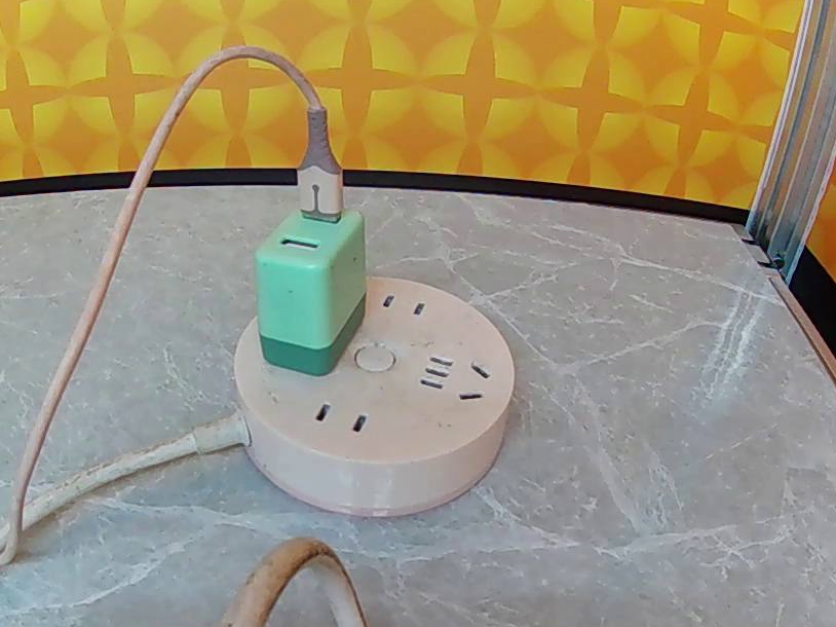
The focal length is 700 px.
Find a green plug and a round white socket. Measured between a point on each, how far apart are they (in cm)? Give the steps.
Green plug: at (312, 259), depth ~ 20.7 cm
Round white socket: at (390, 435), depth ~ 21.7 cm
Offset in the image plane ~ 5.9 cm
Depth offset = 21.7 - 20.7 = 1.0 cm
Distance = sqrt(offset in the image plane**2 + depth offset**2) = sqrt(5.9**2 + 1.0**2) = 6.0 cm
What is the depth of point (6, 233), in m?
0.37
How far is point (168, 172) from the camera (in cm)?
43.2
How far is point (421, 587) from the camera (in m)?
0.21
